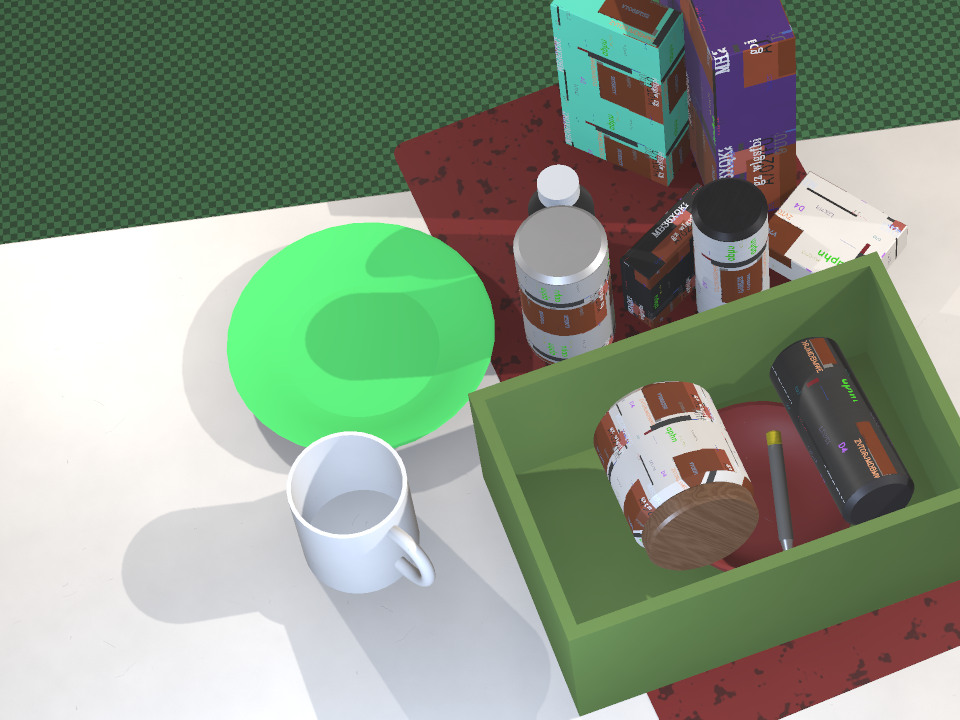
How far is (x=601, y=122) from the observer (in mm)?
2382

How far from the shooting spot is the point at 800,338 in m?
2.270

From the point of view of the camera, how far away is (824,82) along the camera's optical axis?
3.578 metres

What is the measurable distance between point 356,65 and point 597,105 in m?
1.308

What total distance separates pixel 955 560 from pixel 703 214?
0.294 metres

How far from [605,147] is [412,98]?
4.020 feet

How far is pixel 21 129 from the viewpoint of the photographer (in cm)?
364.1

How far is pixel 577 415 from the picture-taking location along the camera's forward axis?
2253 mm

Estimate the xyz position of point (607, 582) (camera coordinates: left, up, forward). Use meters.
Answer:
(-0.089, -0.155, 2.244)

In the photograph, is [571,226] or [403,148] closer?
[571,226]

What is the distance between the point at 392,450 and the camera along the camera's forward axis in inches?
87.36

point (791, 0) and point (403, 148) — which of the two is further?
point (791, 0)

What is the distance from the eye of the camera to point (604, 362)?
7.234 ft

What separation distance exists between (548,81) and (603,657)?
1.563 metres

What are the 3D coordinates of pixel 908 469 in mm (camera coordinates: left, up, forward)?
(-302, -77, 2268)

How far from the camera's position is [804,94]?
357.2 cm
